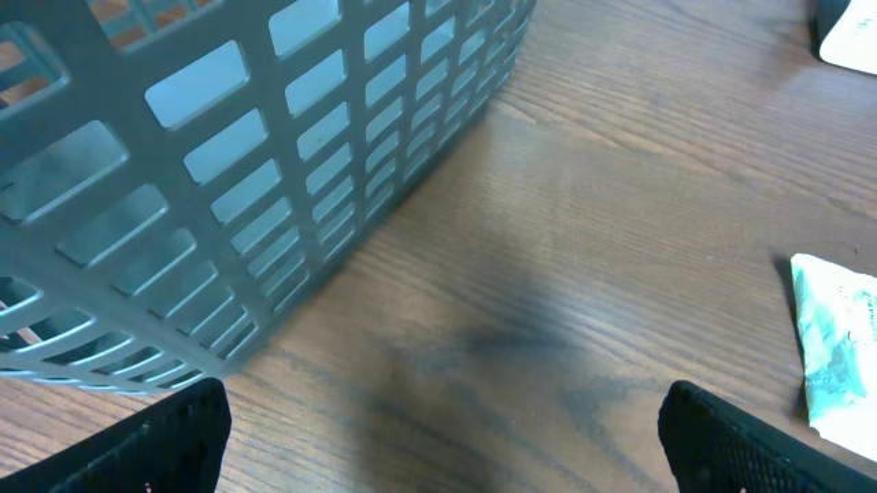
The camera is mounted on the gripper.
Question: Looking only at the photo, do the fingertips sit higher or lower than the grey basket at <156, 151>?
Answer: In the photo, the fingertips appear lower than the grey basket at <156, 151>.

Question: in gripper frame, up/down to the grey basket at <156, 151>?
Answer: 0.046 m up.

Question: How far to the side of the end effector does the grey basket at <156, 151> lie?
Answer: Roughly 0.069 m to the left for the grey basket at <156, 151>.

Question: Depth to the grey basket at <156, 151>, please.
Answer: 0.108 m or so.

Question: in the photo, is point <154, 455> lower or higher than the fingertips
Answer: In the photo, point <154, 455> appears lower than the fingertips.

